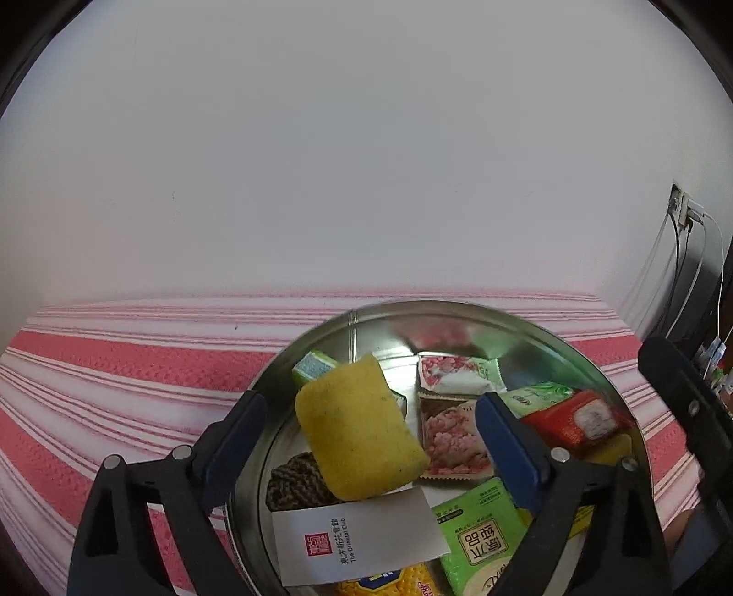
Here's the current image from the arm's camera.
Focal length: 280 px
<question>How far off is the pink striped cloth at (138, 362) from whoever took this picture? I need it in cm. Number only.</question>
<answer>22.8</answer>
<question>Compare the red packet at (573, 420) with the round metal tin at (353, 321): which one is closer to the camera?</question>
<answer>red packet</answer>
<question>Which is nearer to the camera, would you say: the point at (406, 205) or the yellow sponge at (362, 429)?</question>
<answer>yellow sponge at (362, 429)</answer>
